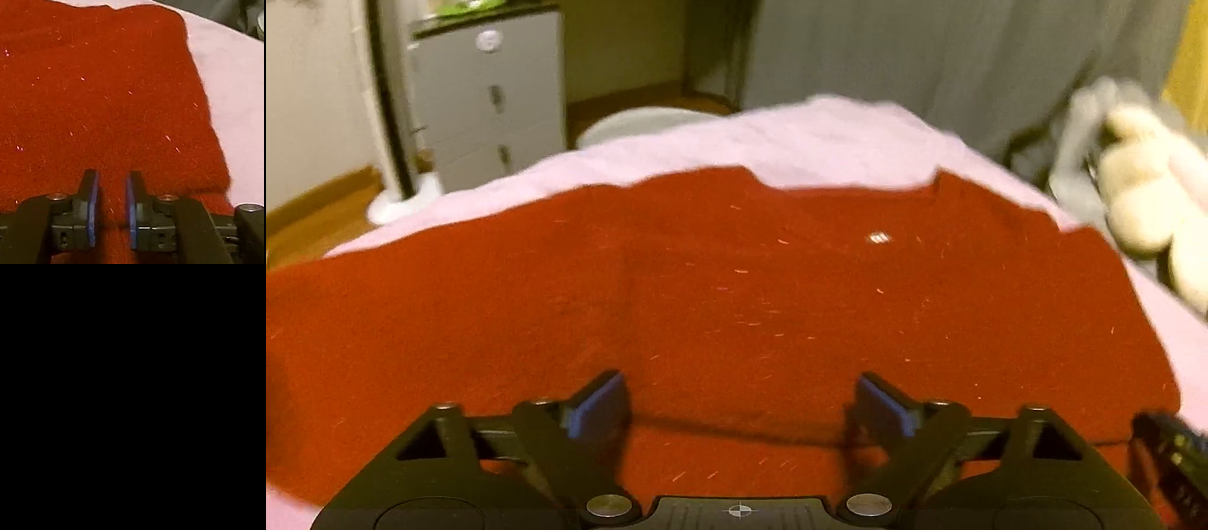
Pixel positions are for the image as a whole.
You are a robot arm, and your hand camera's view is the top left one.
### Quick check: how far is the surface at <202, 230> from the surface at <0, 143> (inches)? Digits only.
4.2

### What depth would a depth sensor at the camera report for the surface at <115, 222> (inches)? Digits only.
5.7

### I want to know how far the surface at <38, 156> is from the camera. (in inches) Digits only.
6.2

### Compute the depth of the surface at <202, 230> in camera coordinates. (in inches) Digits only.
3.3

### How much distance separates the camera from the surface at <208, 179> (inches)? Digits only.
6.4

